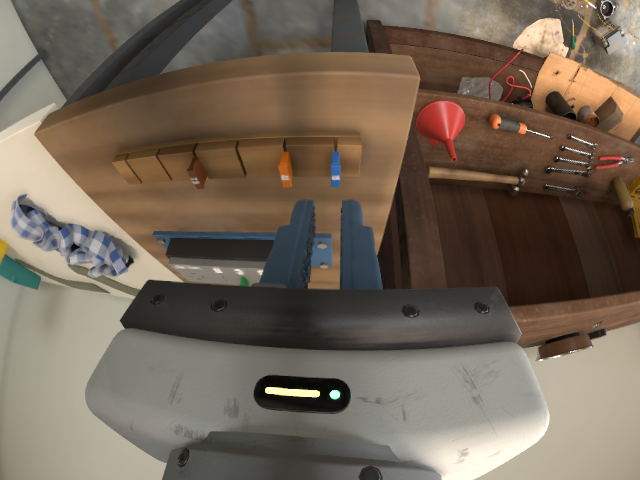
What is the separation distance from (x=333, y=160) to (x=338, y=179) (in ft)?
0.040

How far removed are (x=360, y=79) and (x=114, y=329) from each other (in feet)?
2.934

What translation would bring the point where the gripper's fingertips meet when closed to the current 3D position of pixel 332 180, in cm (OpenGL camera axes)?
(0.3, 2.1, -0.5)

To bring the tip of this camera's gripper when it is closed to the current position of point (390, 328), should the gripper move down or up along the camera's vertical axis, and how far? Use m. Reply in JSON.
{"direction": "down", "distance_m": 0.035}

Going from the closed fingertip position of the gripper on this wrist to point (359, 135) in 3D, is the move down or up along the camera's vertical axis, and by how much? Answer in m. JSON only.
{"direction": "up", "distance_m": 0.048}

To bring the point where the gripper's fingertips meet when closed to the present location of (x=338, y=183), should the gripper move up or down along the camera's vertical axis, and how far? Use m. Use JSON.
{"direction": "up", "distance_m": 0.020}

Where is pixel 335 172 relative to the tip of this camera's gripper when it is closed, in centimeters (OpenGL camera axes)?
(0.4, 2.5, 0.1)

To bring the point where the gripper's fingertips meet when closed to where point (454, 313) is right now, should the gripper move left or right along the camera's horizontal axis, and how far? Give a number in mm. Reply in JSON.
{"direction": "right", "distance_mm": 30}

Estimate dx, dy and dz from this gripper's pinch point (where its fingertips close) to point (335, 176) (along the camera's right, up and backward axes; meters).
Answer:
(0.004, 0.023, -0.002)

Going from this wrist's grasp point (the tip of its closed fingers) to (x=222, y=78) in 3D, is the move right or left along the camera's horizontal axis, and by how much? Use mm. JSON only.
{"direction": "left", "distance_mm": 58}

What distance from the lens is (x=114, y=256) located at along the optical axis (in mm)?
336

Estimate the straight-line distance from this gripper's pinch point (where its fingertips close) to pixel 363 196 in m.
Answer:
0.069

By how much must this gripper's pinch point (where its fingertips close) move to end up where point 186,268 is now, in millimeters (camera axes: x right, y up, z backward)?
(-147, -44, -121)

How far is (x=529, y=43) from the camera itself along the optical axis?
0.657 m

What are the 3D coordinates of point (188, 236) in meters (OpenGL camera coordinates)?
(-0.139, 0.004, -0.284)

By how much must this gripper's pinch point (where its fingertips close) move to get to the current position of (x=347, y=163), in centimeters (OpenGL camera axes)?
(1.2, 3.3, -0.9)

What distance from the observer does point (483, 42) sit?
2.148 ft

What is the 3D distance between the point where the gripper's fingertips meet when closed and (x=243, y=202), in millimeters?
103

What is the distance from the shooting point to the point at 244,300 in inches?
2.95
